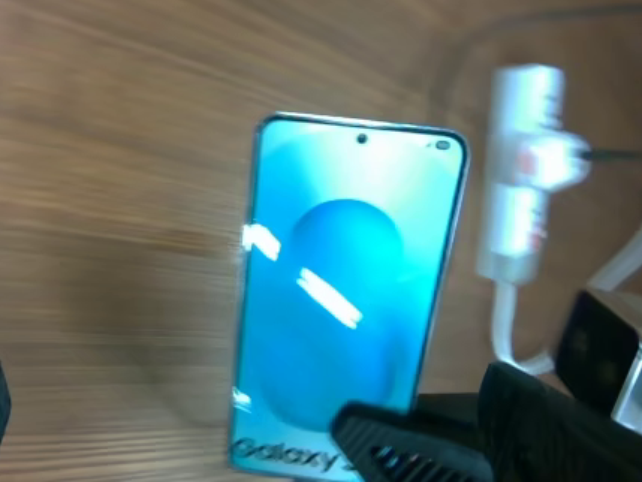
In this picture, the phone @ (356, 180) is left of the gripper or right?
Right.
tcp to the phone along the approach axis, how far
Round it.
3 inches.
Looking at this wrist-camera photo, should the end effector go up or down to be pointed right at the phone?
Up.
